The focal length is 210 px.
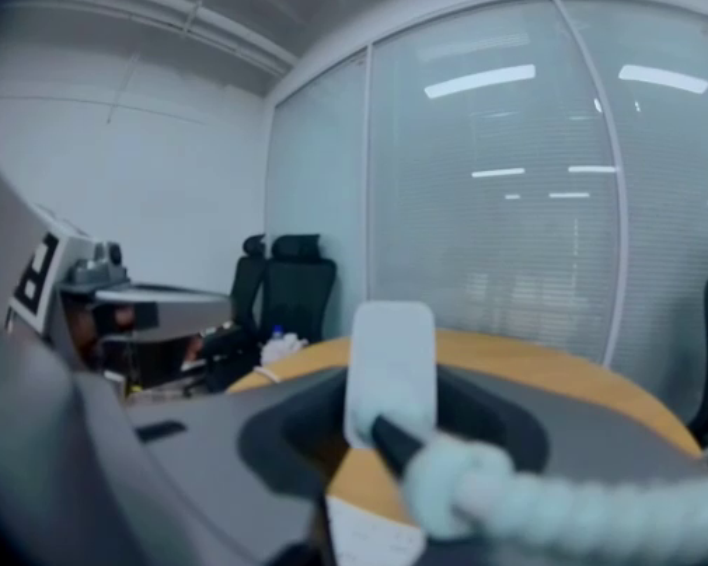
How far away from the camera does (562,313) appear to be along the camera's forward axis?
51.9 centimetres

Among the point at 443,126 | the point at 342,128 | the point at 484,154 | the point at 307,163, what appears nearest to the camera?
the point at 484,154

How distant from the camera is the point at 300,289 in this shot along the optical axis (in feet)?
3.924

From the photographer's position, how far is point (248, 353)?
1.321m

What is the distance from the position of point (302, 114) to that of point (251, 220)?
3.172 ft

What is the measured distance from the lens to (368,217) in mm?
1015

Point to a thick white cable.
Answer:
(597,506)

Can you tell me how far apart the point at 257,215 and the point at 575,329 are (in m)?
2.192

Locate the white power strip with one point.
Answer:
(376, 548)

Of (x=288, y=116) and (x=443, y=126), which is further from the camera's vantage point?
(x=288, y=116)

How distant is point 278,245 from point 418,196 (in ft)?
2.846

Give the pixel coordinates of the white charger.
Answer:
(391, 363)

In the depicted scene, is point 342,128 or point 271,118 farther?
point 271,118

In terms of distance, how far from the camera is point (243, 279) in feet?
5.011

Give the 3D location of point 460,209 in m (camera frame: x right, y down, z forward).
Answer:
(0.407, -0.284, 0.717)

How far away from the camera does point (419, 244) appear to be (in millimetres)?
854

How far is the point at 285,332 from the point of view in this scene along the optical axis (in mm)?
1204

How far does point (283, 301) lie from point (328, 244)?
1.385ft

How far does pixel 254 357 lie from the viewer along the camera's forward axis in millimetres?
1255

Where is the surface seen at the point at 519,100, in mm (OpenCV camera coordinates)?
(601, -694, 471)
